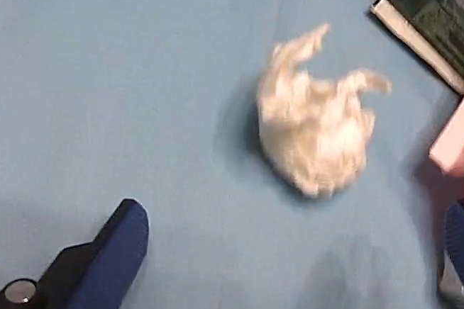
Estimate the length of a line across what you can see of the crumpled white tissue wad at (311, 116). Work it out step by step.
Physical span ≈ 4.8 cm
Edge pixels: (270, 162), (355, 70)
Apparent span = √((355 - 270)² + (162 - 70)²) = 125 px
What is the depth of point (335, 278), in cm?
14.6
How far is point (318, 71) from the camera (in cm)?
20.1
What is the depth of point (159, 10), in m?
0.183
